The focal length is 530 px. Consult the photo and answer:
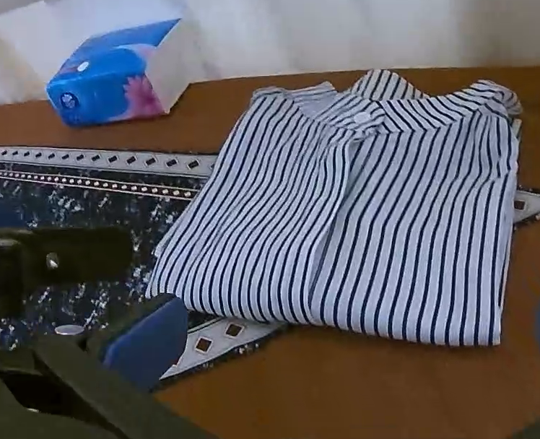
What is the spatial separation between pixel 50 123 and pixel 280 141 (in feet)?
1.036

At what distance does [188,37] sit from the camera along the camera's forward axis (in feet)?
1.717

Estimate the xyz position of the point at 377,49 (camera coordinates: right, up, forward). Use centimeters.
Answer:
(9.2, 14.9, 45.1)

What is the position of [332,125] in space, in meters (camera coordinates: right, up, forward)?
(0.046, 0.069, 0.391)

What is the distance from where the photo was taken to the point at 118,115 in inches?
20.41

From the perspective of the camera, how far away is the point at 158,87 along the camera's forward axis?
0.494 m

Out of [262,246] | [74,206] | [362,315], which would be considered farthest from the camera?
[74,206]

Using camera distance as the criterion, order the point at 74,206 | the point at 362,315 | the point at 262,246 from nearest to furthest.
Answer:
1. the point at 362,315
2. the point at 262,246
3. the point at 74,206

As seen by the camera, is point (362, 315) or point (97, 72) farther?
point (97, 72)

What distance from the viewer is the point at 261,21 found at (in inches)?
18.73

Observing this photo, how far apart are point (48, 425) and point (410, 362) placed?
0.769 feet

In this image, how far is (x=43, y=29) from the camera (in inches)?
23.07

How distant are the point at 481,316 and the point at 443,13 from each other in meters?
0.254

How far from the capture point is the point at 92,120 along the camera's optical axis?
53.5 cm

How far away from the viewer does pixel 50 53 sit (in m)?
0.614

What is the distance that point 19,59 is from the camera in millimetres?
642

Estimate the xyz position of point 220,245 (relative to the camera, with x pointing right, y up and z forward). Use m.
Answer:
(-0.033, -0.017, 0.356)

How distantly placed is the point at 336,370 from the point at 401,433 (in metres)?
0.051

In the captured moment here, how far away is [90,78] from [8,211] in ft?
0.497

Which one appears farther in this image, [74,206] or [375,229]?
[74,206]

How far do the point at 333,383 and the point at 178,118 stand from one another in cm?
30.8

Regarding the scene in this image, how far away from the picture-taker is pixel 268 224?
1.159 feet
